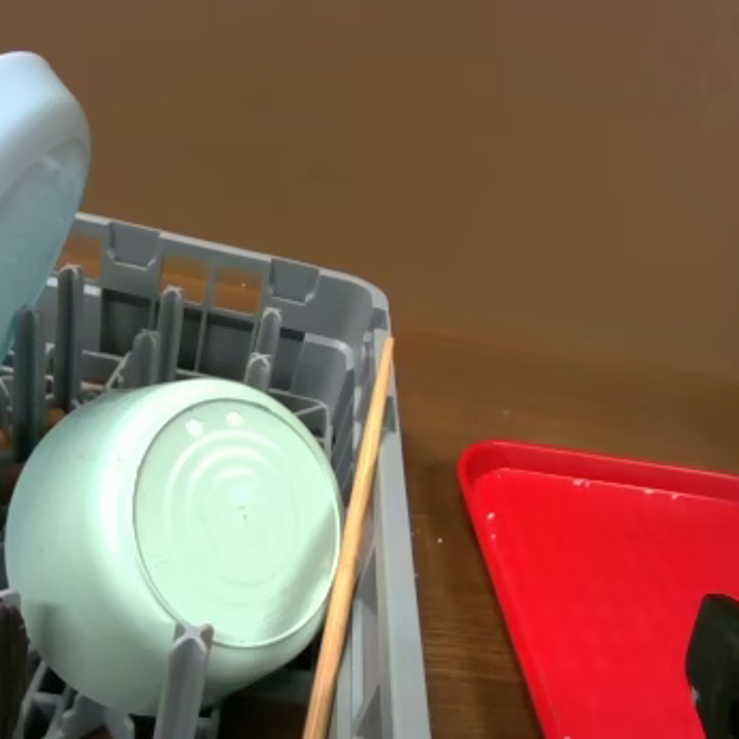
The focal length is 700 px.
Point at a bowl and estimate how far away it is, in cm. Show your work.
Location: (176, 535)
Endpoints: (123, 392), (230, 692)
Apparent size = √((230 - 123)² + (692 - 392)²) = 319 px
Real size ≈ 10.0 cm
Distance = focal length × real size / apparent size = 700 × 10.0 / 319 = 21.9 cm
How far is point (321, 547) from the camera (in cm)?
24.4
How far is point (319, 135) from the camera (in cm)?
55.4
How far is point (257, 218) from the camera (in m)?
0.586
